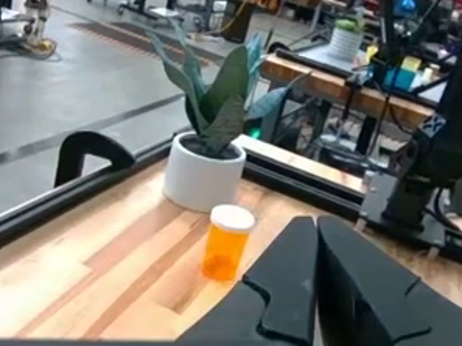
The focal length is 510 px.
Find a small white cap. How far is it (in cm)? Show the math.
Location: (234, 218)
Edge pixels: (210, 218), (254, 218)
Size in pixels = 254 - 210 = 44 px
Physical size ≈ 4.6 cm
Distance = focal length * physical size / size in pixels = 510 * 4.6 / 44 = 53.3 cm
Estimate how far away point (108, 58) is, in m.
4.42
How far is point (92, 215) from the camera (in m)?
0.57
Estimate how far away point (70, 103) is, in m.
3.25
